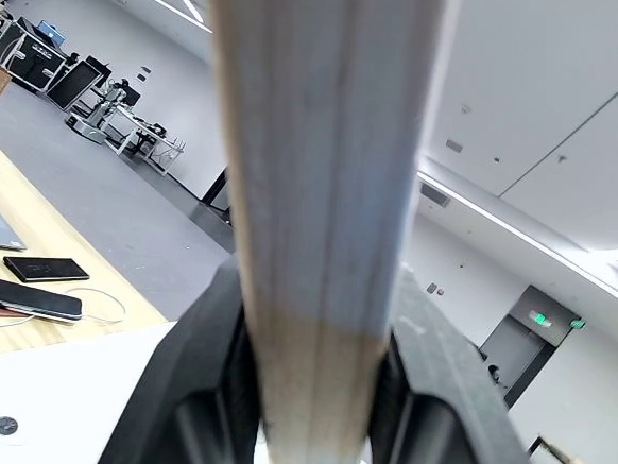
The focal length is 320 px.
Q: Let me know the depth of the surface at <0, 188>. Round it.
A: Looking through the camera, the surface at <0, 188> is about 93 cm away.
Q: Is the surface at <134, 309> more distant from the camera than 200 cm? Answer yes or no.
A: no
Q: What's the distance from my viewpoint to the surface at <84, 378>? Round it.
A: The surface at <84, 378> lies at roughly 55 cm from the camera.
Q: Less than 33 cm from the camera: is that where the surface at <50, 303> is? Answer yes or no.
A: no
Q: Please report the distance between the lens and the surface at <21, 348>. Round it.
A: The surface at <21, 348> lies at roughly 53 cm from the camera.
